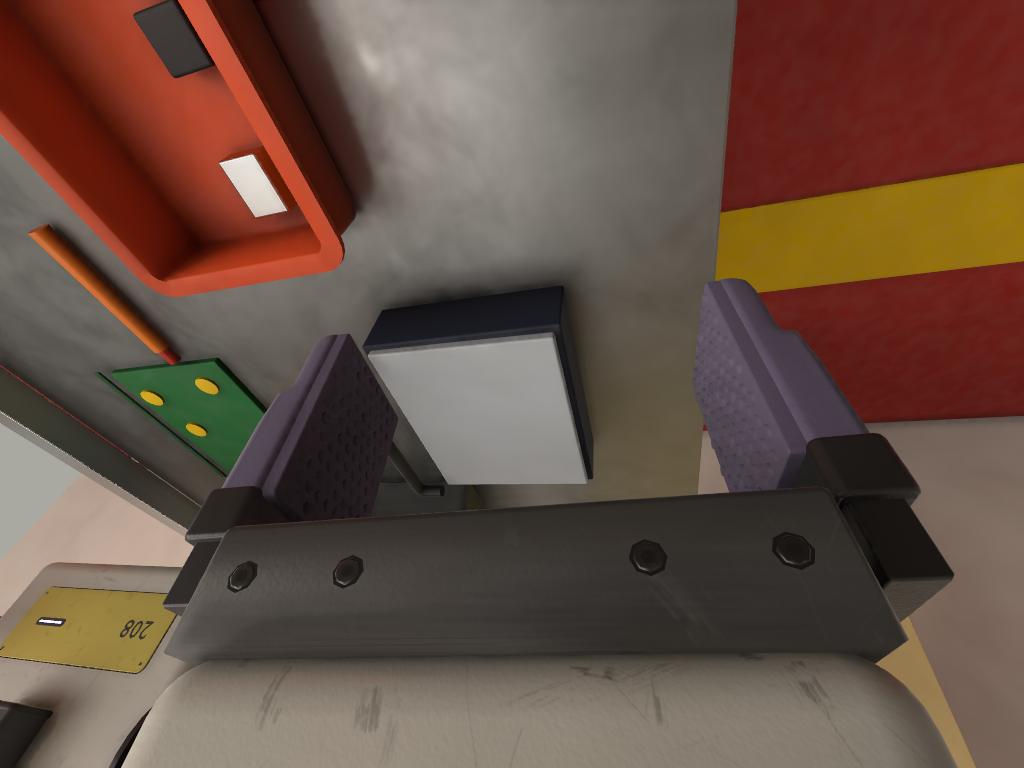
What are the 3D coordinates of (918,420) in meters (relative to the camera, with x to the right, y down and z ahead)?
(1.411, 0.127, 1.546)

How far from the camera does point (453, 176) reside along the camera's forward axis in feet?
0.974

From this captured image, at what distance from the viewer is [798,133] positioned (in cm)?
98.1

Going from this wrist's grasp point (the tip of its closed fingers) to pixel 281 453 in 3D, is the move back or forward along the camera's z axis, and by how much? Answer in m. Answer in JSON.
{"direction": "back", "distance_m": 0.034}

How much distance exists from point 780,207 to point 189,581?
1325 mm

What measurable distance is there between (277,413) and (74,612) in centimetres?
60.5

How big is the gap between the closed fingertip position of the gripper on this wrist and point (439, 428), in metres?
0.290

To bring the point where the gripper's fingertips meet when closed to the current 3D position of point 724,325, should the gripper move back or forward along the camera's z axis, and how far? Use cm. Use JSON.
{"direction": "back", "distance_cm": 3.2}

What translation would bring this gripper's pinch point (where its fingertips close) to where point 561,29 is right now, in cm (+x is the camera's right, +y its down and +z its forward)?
(2.1, -17.9, 10.3)

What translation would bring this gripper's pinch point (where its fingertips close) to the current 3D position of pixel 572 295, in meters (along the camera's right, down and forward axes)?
(0.043, -0.063, 0.221)

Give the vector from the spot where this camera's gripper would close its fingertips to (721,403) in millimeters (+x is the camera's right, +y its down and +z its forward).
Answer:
(45, 12, -26)

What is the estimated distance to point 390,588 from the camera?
0.207 ft

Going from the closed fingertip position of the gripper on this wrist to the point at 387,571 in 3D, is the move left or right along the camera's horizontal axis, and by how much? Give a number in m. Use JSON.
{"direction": "left", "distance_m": 0.023}

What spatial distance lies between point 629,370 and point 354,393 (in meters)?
0.316

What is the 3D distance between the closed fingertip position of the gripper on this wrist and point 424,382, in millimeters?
246

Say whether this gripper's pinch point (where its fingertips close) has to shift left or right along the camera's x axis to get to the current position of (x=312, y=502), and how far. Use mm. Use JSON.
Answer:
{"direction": "left", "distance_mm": 50}

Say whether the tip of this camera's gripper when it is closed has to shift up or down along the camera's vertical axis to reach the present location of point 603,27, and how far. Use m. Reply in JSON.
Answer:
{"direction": "up", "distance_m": 0.178}

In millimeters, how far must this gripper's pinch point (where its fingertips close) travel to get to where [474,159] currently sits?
210

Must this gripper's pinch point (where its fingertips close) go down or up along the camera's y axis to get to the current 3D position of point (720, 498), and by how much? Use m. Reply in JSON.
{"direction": "down", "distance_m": 0.023}

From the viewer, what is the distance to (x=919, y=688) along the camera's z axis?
0.649 m
